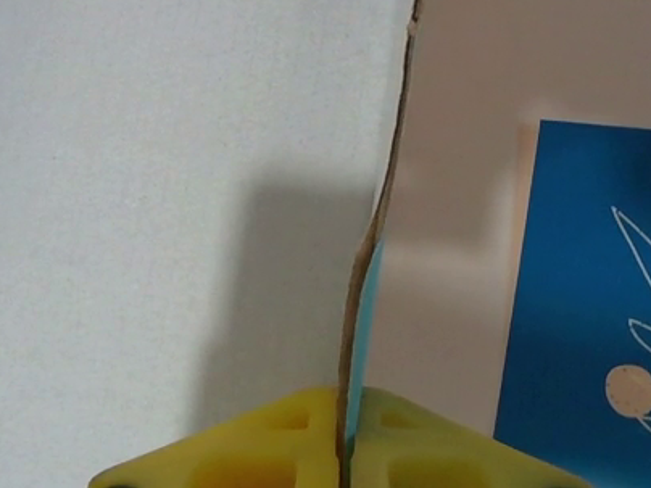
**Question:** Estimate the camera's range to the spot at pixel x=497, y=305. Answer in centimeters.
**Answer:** Looks like 49.0 centimeters.

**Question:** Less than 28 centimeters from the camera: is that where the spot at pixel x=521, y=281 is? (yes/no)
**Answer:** no

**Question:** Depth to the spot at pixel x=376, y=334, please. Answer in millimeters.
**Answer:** About 520 millimeters from the camera.

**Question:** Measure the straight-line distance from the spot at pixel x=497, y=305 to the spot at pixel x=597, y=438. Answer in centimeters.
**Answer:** Close to 11.5 centimeters.

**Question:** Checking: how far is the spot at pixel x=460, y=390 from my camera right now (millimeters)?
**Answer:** About 496 millimeters from the camera.

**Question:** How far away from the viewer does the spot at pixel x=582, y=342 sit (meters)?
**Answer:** The depth is 0.469 meters.

